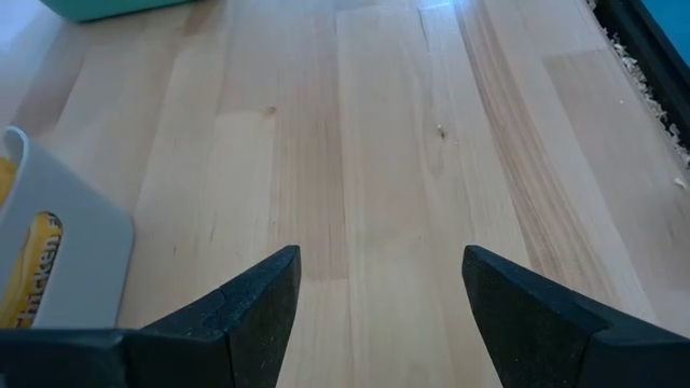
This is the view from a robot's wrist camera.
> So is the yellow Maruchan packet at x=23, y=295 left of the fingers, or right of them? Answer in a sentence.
To center on the yellow Maruchan packet at x=23, y=295, the arm must translate left.
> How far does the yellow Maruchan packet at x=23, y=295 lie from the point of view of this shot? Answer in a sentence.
In camera coordinates, the yellow Maruchan packet at x=23, y=295 has a depth of 145mm.
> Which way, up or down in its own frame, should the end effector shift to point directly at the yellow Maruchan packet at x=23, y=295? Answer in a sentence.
In the end effector's frame, pointing straight at the yellow Maruchan packet at x=23, y=295 requires the gripper to move down.
